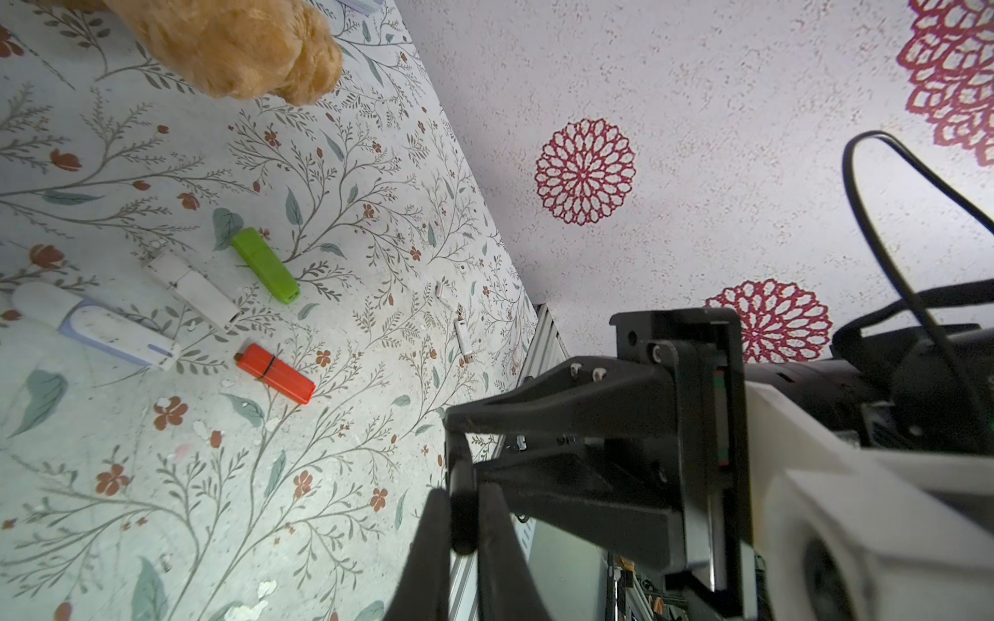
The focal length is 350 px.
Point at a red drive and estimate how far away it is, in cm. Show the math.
Position in the image: (257, 360)
Edges: (244, 353), (311, 395)
Size in pixels = √((311 − 244)² + (395 − 353)²) = 79 px
Real size ≈ 5.5 cm
Depth = focal length × real size / size in pixels = 350 × 5.5 / 79 = 24.4 cm
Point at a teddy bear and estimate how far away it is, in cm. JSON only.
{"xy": [246, 48], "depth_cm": 18.2}
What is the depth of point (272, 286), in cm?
27.1
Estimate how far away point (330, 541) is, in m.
0.264
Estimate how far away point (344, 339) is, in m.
0.321
